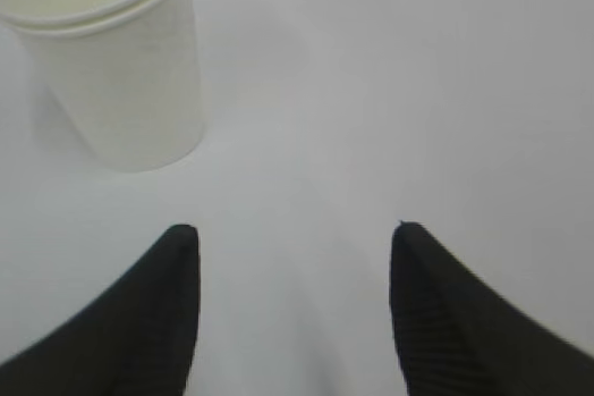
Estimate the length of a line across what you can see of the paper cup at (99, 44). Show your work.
True span ≈ 5.5 cm
Endpoints: (28, 50), (195, 37)
Span in the image = sqrt((195 - 28)^2 + (50 - 37)^2) = 168 px
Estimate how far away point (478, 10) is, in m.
0.30
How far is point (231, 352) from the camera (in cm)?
17.5
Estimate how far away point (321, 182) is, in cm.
22.2
